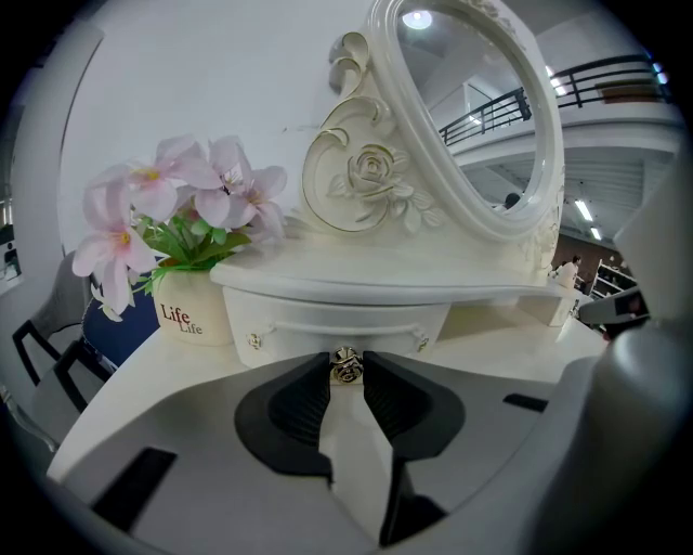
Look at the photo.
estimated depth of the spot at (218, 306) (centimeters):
12
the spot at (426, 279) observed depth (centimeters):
11
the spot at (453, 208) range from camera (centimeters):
20
